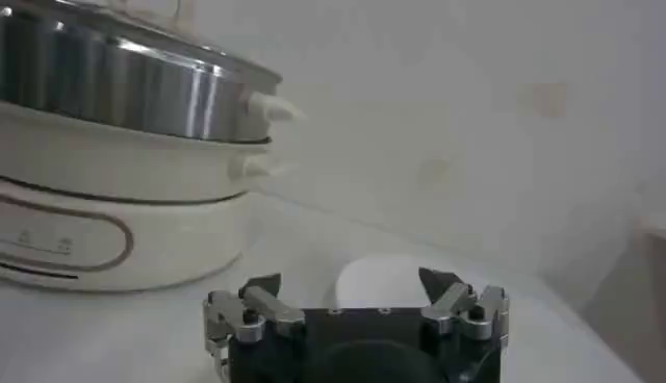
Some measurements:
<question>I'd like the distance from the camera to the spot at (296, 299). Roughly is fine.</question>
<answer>About 37 cm.</answer>
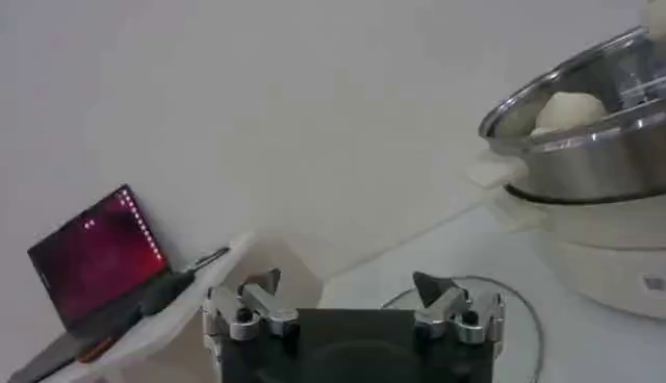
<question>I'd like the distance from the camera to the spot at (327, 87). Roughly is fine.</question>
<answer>About 70 cm.</answer>
